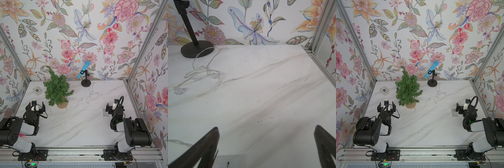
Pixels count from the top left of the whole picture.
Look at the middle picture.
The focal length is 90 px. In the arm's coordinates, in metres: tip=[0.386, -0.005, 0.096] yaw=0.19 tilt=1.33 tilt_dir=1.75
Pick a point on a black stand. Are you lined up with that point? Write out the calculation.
Black stand: at (197, 50)
Spot straight below the gripper: (263, 157)
Error right in the picture ≈ -0.248 m
Error up in the picture ≈ 0.282 m
Picture right, in the arm's axes = (cos(yaw), sin(yaw)) = (cos(0.19), sin(0.19)) = (0.982, 0.189)
Picture up, in the arm's axes = (-sin(yaw), cos(yaw)) = (-0.189, 0.982)
Move = error right × picture right + error up × picture up = -0.248 × (0.982, 0.189) + 0.282 × (-0.189, 0.982) = (-0.297, 0.230) m
Target = tip + move = (0.386, -0.005) + (-0.297, 0.230) = (0.089, 0.225) m
Length of the move = √((-0.297)² + 0.230²) = 0.376 m
Lined up (within 0.02 m)? 0.376 ≥ 0.02, so no
